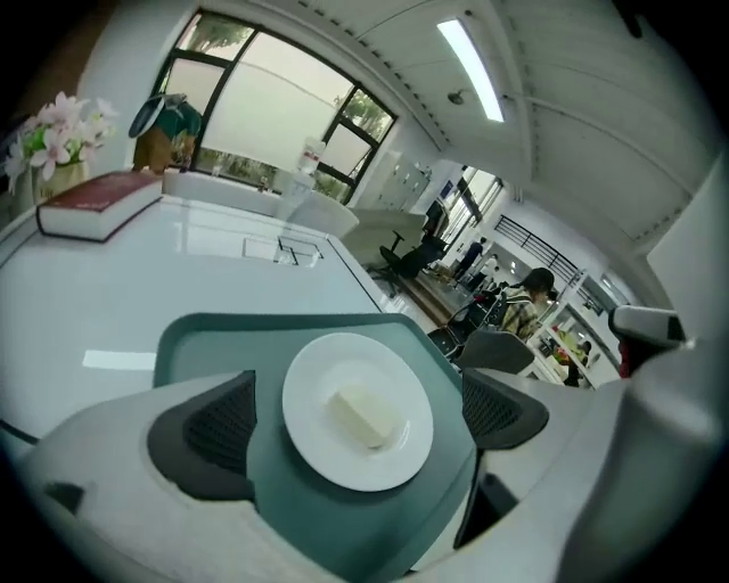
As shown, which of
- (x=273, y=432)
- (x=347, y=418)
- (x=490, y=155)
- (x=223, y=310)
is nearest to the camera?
(x=273, y=432)

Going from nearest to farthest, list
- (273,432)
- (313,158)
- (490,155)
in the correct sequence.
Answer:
1. (273,432)
2. (313,158)
3. (490,155)

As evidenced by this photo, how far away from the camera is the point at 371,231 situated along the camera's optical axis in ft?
8.837

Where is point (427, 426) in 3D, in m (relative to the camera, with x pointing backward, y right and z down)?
(-0.143, 0.065, 0.142)

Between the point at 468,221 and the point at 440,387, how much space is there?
20.238ft

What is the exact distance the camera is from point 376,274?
8.895 ft

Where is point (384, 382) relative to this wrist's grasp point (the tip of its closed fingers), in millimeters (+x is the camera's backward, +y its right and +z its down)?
(-71, 15, 53)

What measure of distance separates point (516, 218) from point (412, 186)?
3834 millimetres

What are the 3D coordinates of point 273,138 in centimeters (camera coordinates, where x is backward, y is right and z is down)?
(-179.9, -128.4, -214.0)

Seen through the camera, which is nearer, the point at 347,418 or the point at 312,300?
the point at 347,418

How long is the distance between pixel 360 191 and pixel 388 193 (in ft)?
1.843

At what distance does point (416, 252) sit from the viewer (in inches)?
91.70

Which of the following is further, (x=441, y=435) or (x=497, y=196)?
(x=497, y=196)

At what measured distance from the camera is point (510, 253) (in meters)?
4.126

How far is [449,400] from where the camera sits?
0.211 meters

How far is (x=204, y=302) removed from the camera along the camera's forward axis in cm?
14.6

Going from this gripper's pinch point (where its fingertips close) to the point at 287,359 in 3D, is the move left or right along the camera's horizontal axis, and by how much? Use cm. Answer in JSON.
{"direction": "left", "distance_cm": 8.2}

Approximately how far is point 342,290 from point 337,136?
10.351 feet

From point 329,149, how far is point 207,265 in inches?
123.07

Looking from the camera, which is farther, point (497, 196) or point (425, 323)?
point (497, 196)

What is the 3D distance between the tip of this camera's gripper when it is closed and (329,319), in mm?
116

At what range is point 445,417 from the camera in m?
0.182

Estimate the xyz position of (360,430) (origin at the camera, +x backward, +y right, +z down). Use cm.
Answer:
(-12.4, -0.3, 12.4)

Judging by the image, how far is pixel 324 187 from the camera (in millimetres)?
2752

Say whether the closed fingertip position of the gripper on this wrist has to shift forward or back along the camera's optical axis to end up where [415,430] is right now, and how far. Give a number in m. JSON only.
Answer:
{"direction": "forward", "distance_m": 0.031}

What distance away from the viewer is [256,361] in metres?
0.132

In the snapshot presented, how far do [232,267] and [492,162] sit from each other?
394.4cm
